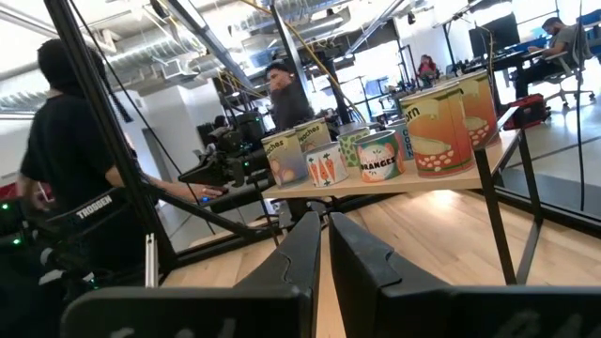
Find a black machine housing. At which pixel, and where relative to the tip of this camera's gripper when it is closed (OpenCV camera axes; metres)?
(94, 208), offset (-0.566, 0.085, 0.726)

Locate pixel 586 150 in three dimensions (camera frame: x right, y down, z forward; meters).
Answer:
(2.510, -0.176, 2.641)

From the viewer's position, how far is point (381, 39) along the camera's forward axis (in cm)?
456.6

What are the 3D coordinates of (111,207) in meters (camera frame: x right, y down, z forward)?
(-0.513, 0.102, 0.843)

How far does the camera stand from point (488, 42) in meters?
4.017

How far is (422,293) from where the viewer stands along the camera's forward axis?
44mm

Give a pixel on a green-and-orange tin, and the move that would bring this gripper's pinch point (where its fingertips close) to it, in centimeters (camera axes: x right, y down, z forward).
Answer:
[381,157], offset (10.3, -3.7, 30.6)

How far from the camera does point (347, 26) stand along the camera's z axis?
184.86 inches

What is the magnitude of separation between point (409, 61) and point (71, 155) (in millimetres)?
4604

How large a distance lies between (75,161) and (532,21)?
500.3 centimetres

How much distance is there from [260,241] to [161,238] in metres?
0.241

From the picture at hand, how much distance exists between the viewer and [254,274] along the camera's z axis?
6.4 cm

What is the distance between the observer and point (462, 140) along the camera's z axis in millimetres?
347

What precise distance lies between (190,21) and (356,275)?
12.970 ft

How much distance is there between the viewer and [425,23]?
440.8 centimetres

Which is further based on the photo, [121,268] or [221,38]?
[221,38]

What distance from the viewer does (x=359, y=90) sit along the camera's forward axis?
4682 millimetres

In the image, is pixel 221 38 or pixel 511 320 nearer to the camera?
pixel 511 320
